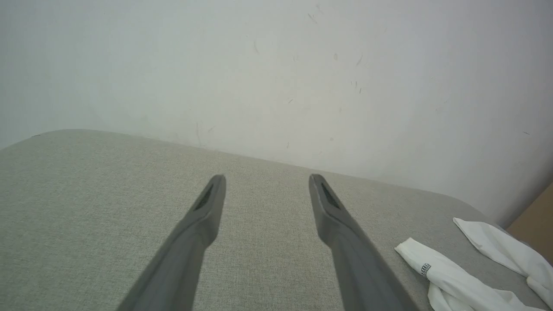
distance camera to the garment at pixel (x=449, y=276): 23.8 cm
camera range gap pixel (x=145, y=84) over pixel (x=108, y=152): 17.2 cm
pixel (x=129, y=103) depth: 56.2 cm
